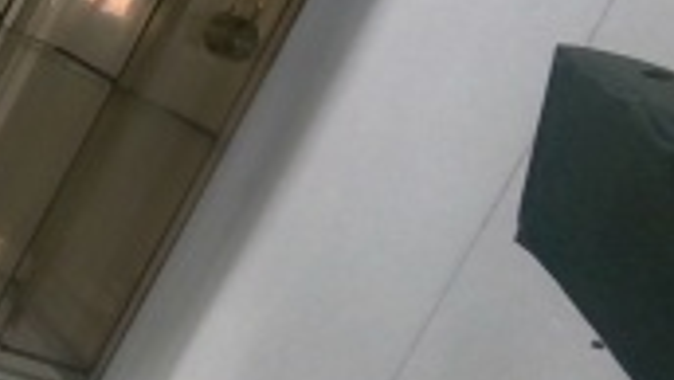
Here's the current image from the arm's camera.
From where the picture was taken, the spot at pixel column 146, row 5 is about 198 mm away.
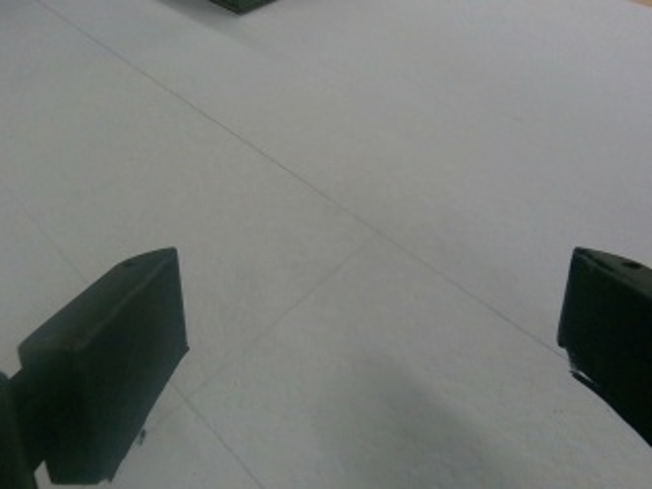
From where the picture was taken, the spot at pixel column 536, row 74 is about 254 mm away.
